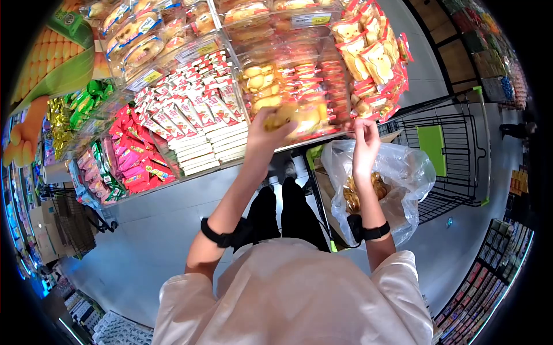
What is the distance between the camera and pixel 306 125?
0.961ft

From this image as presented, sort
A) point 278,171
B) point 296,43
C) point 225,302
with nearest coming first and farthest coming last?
point 225,302 → point 296,43 → point 278,171

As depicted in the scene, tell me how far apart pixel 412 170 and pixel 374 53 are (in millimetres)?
428

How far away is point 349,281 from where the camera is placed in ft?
0.674

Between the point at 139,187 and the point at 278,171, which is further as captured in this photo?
the point at 278,171

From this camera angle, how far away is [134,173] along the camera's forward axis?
16.70 inches

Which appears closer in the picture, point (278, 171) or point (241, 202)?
point (241, 202)

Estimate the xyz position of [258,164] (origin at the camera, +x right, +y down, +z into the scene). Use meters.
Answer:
(-0.022, -0.014, 0.280)

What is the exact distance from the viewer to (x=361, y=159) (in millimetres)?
292

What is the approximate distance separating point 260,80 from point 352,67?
0.226 m

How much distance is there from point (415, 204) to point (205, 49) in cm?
75.6

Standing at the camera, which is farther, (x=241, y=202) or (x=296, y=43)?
(x=296, y=43)

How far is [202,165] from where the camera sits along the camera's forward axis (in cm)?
45.0

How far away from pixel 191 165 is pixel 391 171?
61.6cm

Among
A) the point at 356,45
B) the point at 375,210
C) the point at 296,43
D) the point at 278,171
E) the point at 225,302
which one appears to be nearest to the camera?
the point at 225,302

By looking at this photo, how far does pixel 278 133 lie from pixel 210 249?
0.235m

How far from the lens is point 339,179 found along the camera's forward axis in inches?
18.74

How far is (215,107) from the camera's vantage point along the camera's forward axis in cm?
32.2

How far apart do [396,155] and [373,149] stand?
287mm

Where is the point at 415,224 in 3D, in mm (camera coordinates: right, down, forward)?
(509, 183, 457)

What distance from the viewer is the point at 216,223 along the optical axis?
0.284 m

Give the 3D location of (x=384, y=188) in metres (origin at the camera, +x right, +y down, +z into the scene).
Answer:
(0.538, 0.070, 0.725)

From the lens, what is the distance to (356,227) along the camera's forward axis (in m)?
0.353
